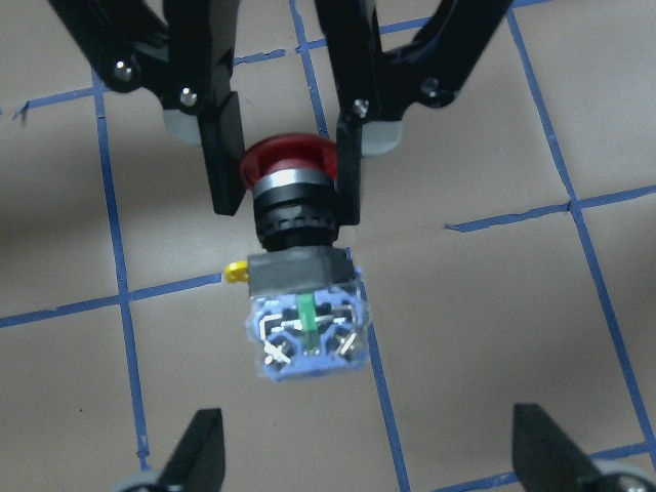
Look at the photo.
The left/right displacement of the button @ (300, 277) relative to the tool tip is 2.2 centimeters left.
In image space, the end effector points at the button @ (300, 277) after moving up.
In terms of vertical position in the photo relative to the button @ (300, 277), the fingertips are further down.
